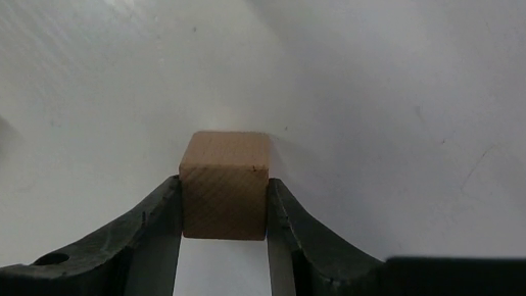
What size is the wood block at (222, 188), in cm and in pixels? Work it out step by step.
Physical span ~ 4.0 cm
Edges: (221, 238), (225, 131)
Span in the image = sqrt((225 - 221)**2 + (238 - 131)**2) = 107 px
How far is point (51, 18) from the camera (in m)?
0.147
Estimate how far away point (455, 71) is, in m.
0.146
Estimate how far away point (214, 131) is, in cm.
16.0
